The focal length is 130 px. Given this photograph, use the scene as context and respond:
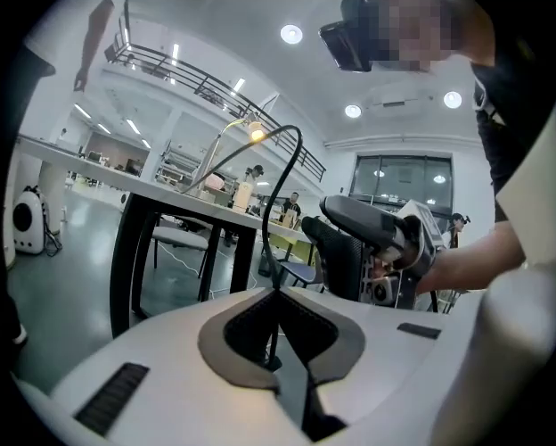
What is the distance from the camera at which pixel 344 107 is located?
143.18 inches

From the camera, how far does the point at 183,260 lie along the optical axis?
4.364 ft

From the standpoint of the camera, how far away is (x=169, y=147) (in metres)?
2.199

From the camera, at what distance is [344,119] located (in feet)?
13.534

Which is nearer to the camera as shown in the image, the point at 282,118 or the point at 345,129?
the point at 282,118

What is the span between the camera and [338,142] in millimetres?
4754

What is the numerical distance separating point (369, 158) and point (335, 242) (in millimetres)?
6102

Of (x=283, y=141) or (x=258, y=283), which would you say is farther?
(x=283, y=141)

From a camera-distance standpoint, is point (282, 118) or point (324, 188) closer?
point (282, 118)

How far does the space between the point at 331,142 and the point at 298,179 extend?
2.610 m

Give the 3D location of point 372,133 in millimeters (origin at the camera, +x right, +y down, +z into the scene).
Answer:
(3620, -3397, 3947)

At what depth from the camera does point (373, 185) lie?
4.133m

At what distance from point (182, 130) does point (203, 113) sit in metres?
1.190

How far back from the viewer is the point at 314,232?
6.29 inches

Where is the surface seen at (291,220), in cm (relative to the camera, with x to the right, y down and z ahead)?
(19.2, -3.1, 186.2)

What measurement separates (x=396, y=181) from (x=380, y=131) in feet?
6.460

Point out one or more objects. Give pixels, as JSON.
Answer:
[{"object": "black cord", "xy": [265, 219]}]

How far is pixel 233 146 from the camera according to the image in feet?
10.821
